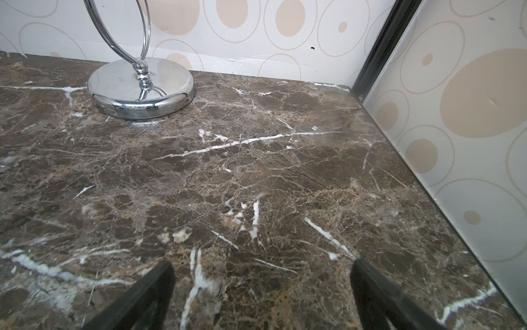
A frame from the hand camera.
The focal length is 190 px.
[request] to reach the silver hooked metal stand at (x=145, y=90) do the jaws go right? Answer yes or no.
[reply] no
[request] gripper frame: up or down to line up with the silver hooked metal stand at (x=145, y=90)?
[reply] Move up.
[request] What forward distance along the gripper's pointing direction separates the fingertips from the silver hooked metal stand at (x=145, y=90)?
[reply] About 0.220m along the axis.
